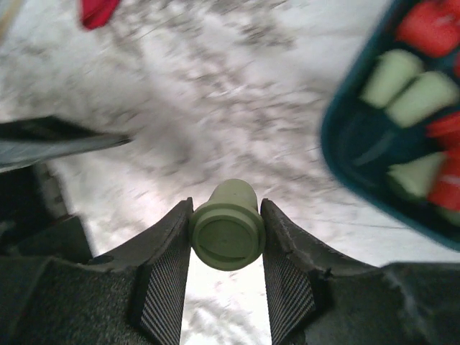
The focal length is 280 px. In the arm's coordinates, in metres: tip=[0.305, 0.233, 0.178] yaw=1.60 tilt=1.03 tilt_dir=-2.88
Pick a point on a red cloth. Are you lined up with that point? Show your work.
Red cloth: pixel (96, 11)
Going straight down, the gripper lands at: (281, 207)
Gap right in the picture ≈ -0.256 m
Gap up in the picture ≈ 0.280 m
Picture right, in the arm's axes = (cos(yaw), sin(yaw)) = (cos(1.60), sin(1.60)) = (-0.029, 1.000)
Picture up, in the arm's axes = (-sin(yaw), cos(yaw)) = (-1.000, -0.029)
Move = gap right · picture right + gap up · picture up = -0.256 · (-0.029, 1.000) + 0.280 · (-1.000, -0.029) = (-0.273, -0.264) m
New position = tip + move = (0.305, 0.233) + (-0.273, -0.264) = (0.032, -0.031) m
Distance to move = √((-0.273)² + (-0.264)²) = 0.380 m
Lined up (within 0.02 m)? 0.380 ≥ 0.02, so no
